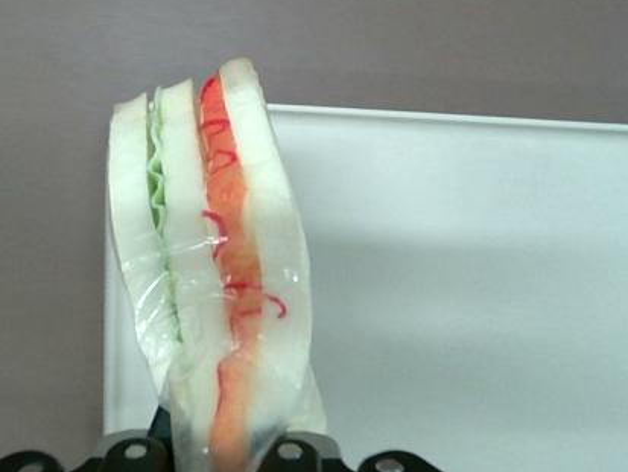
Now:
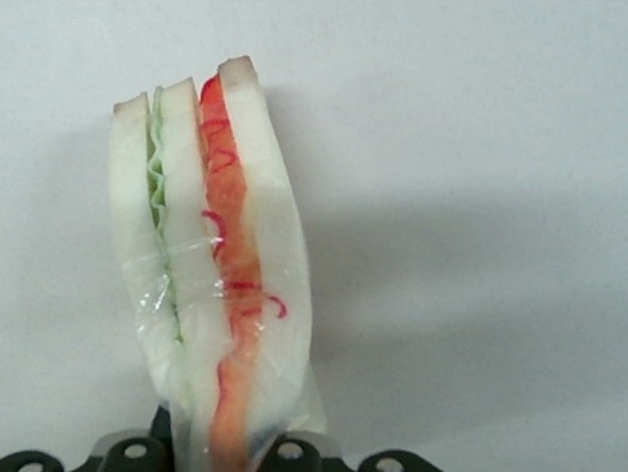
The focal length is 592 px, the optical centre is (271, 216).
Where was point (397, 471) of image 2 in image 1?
on the gripper
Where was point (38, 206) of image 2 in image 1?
[313, 272]
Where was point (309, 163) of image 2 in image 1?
[501, 277]
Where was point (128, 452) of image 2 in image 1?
on the gripper
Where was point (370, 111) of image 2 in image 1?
[551, 249]
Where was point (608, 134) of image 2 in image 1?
out of view
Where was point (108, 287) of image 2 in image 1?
[346, 335]
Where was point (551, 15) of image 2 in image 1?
out of view
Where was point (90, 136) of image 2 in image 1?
[359, 231]
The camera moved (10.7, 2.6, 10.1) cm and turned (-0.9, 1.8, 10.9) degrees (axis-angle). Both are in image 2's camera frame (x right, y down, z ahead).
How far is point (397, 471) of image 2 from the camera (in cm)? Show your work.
Same point in image 1: it moves with the camera, so can't triangulate
Estimated depth ≈ 10.8 cm
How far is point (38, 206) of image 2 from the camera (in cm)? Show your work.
Same point in image 1: (313, 272)
Lens distortion: small
Without the rotation = (313, 272) rotated by (0.9, -1.8, -10.9) degrees = (303, 255)
Shift in x = 303 - 38 = 265 px
Pixels from centre = 303 - 271 = 32 px
Depth = (focal length × move right - pixels from centre × move ahead) / shift = (592 × 10.7 - 32 × 10.1) / 265 = (6334.4 - 323.2) / 265 = 6011.2 / 265 = 22.7 cm
